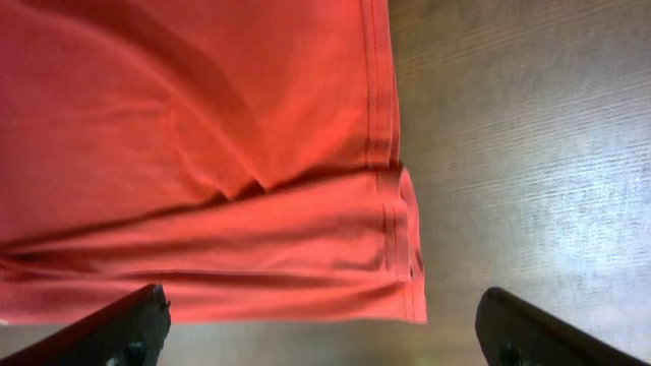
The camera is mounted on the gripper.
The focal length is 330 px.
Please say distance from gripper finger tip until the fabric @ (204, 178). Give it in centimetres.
18.7 centimetres in a straight line.

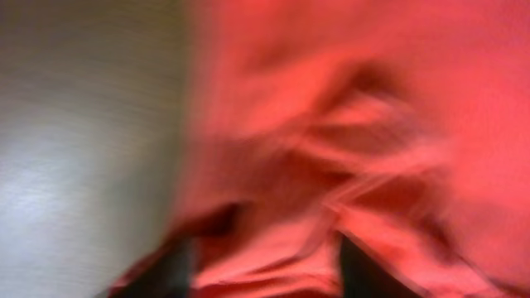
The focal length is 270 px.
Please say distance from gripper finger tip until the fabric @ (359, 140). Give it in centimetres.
9.6 centimetres in a straight line.

